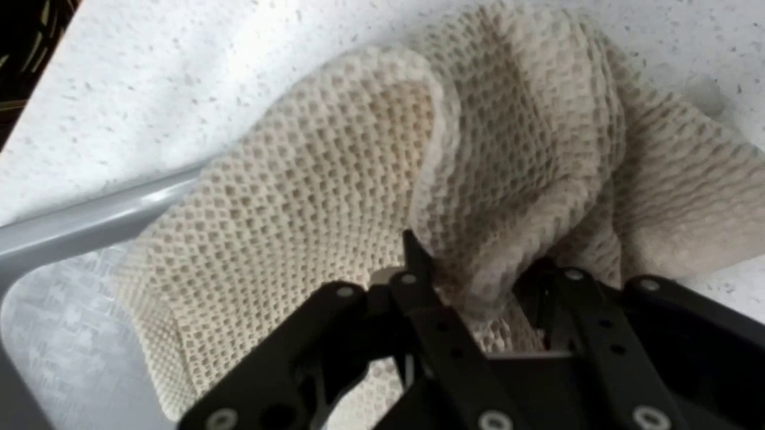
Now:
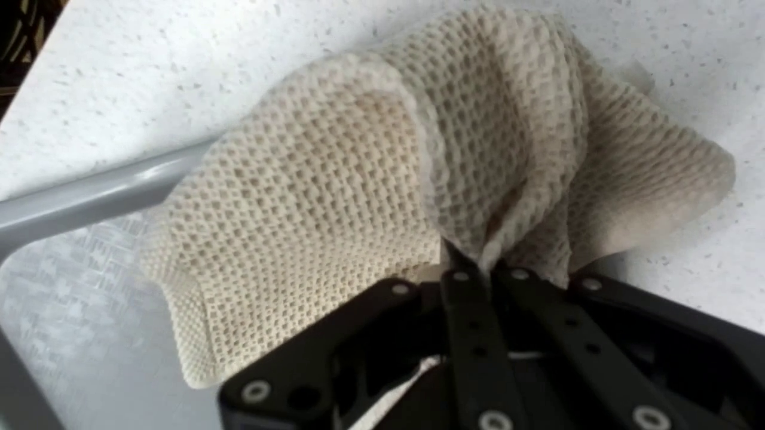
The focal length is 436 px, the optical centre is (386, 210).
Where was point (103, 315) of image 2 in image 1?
[113, 344]
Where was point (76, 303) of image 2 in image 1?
[85, 331]
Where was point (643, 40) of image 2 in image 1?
[707, 42]
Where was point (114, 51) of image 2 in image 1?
[125, 63]
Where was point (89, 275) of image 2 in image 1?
[100, 301]
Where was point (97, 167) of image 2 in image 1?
[107, 187]
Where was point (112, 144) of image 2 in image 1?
[123, 162]
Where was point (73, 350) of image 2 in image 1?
[83, 380]
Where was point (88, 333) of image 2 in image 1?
[98, 363]
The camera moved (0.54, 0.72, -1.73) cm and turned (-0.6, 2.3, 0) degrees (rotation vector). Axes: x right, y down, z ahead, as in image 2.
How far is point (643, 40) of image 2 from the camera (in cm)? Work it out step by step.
Match in image 1: (707, 42)
Lens distortion: small
Without the rotation = (707, 42) rotated by (0.6, -2.3, 0) degrees = (682, 42)
Shift in x = 682 - 643 = 39 px
Pixels from centre = 682 - 386 = 296 px
Depth = (focal length * move right - pixels from centre * move ahead) / shift = (436 * 0.54 - 296 * (-1.73)) / 39 = (235.44 - (-512.08)) / 39 = 747.52 / 39 = 19.2 cm
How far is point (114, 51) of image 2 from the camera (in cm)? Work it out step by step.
Match in image 1: (125, 63)
Lens distortion: small
Without the rotation = (125, 63) rotated by (0.6, -2.3, 0) degrees = (100, 54)
Shift in x = 100 - 114 = -14 px
Pixels from centre = 100 - 386 = -286 px
Depth = (focal length * move right - pixels from centre * move ahead) / shift = (436 * 0.54 - (-286) * (-1.73)) / (-14) = (235.44 - 494.78) / (-14) = -259.34 / (-14) = 18.5 cm
